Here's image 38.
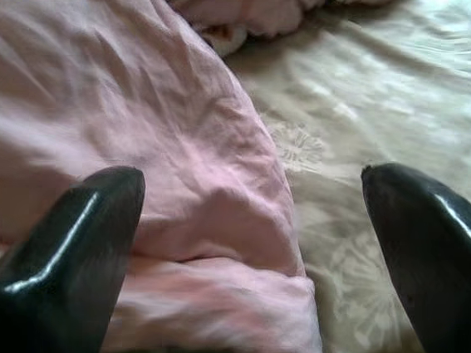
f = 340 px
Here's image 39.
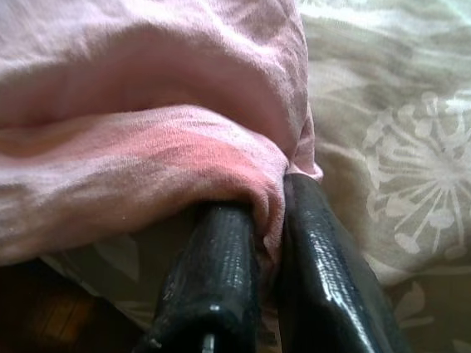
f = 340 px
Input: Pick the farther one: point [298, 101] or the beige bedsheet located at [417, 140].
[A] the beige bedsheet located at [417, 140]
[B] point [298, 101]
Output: A
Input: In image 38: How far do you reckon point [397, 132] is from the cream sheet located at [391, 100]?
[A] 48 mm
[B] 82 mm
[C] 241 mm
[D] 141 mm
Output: A
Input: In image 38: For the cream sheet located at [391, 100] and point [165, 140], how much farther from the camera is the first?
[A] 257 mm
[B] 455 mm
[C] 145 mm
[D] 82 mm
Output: C
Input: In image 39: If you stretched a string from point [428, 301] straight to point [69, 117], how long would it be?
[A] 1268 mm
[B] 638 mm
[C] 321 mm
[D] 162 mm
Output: D
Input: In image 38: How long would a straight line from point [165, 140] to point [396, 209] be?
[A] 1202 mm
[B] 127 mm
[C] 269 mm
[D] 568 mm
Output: B
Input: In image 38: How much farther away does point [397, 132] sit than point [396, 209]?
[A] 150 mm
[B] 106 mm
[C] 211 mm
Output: C
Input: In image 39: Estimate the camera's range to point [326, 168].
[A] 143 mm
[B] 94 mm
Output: A
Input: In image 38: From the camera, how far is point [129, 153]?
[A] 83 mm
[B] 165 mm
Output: B
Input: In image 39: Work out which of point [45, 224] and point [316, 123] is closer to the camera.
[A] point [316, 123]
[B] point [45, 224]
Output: B
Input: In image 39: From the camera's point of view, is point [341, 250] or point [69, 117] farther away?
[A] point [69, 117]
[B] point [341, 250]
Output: A
